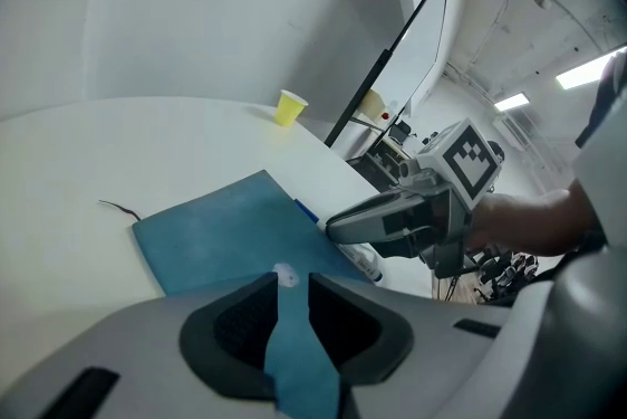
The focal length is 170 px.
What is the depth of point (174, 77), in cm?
37.2
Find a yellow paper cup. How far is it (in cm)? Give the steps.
Position in the image: (291, 105)
Edges: (281, 124), (296, 95)
Size in the image = sqrt((296 - 281)**2 + (124 - 95)**2) = 33 px
Real size ~ 7.8 cm
Depth = focal length * real size / size in the image = 170 * 7.8 / 33 = 40.2 cm
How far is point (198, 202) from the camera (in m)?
0.149
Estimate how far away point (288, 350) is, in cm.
9.9
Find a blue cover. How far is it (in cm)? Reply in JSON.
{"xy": [244, 228], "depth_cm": 15.6}
